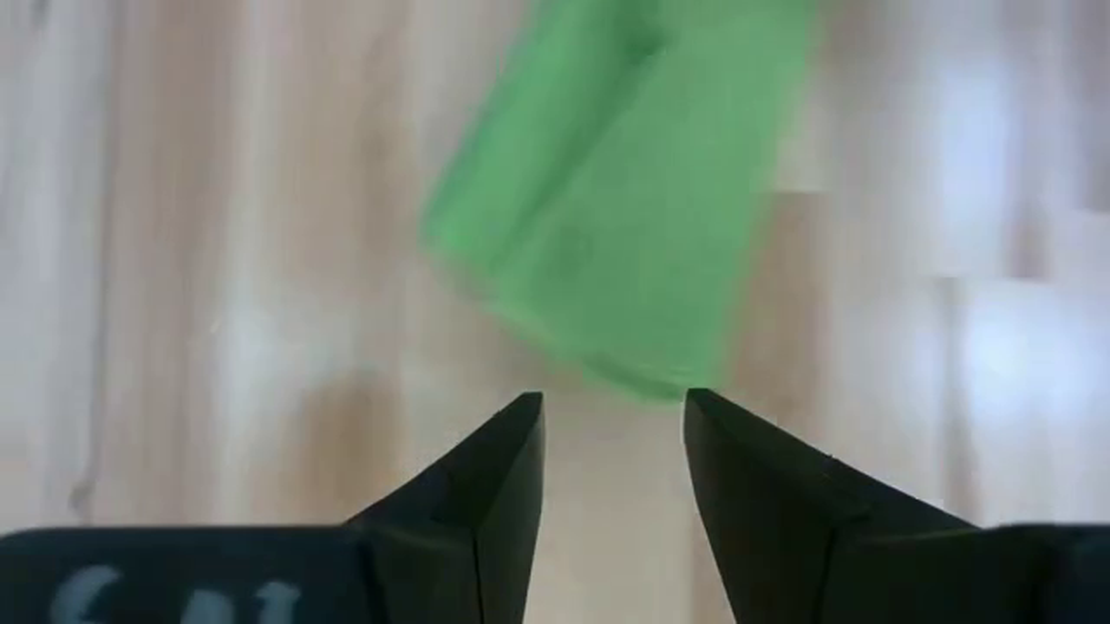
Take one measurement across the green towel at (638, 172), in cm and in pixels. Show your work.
Real span ≈ 9.2 cm
Endpoints: (474, 124), (761, 208)
Apparent span = √((761 − 474)² + (208 − 124)²) = 299 px
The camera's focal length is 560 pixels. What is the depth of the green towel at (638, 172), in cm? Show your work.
Distance = focal length × real span / apparent span = 560 × 9.2 / 299 = 17.2 cm
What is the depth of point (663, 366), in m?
0.17
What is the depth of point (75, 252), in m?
0.14
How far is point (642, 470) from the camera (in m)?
0.17
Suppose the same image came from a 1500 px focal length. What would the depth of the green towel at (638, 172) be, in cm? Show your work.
Distance = focal length × real span / apparent span = 1500 × 9.2 / 299 = 46.2 cm
